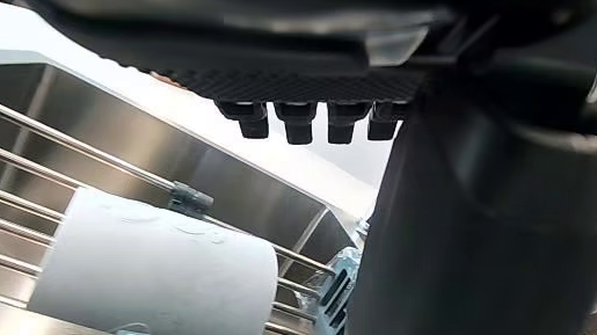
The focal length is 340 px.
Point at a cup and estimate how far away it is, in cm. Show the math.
Position in the image: (153, 272)
Endpoints: (51, 247), (270, 308)
Size in pixels = sqrt((270 - 51)^2 + (308 - 247)^2) = 227 px
True size ≈ 10.1 cm
Distance from the camera = focal length * true size / size in pixels = 340 * 10.1 / 227 = 15.1 cm
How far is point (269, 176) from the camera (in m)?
0.471
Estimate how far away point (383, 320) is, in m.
0.064
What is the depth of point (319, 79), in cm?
6.6
